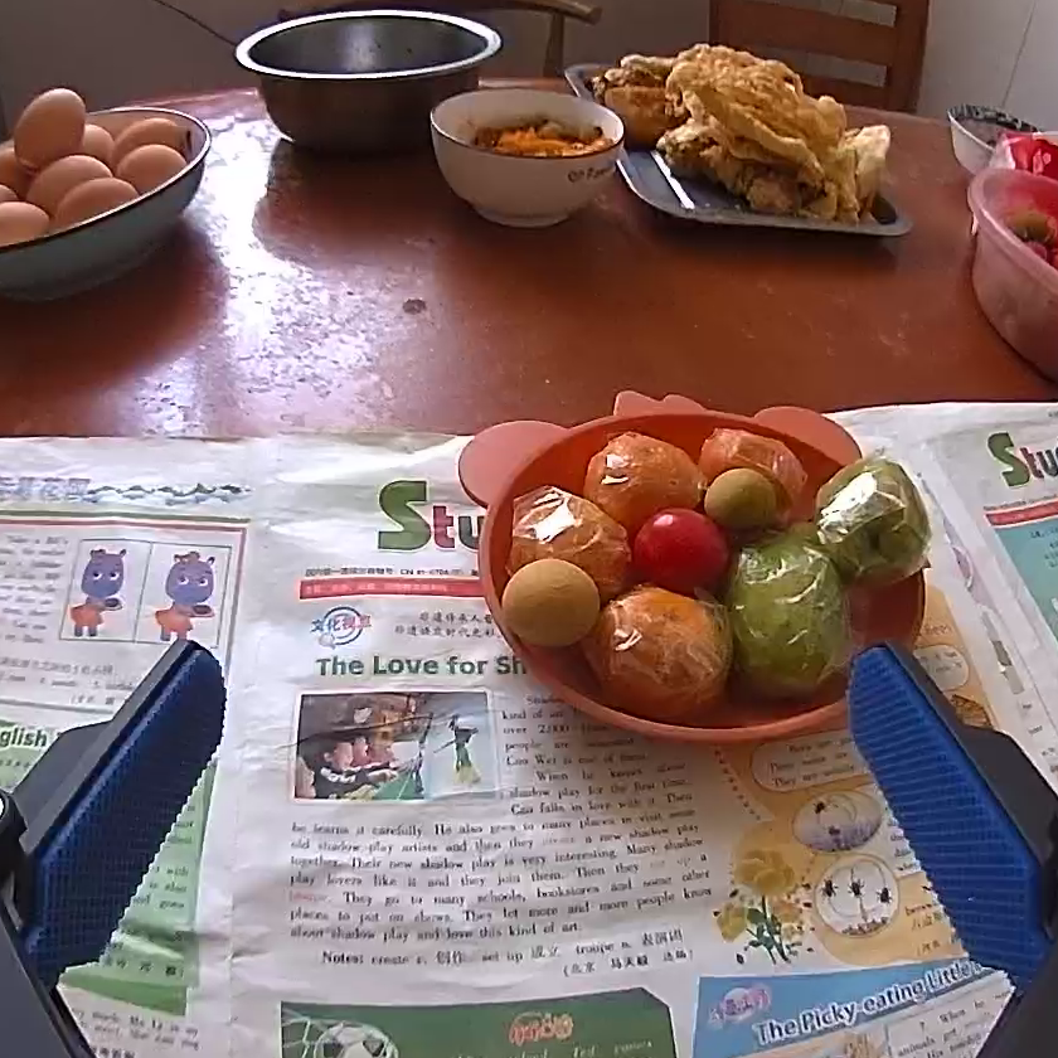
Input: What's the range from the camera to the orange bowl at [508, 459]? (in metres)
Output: 0.278
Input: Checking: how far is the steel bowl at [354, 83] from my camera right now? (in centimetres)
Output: 43.4
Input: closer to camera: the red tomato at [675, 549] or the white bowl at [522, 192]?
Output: red tomato
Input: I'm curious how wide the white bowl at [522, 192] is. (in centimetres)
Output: 10.1
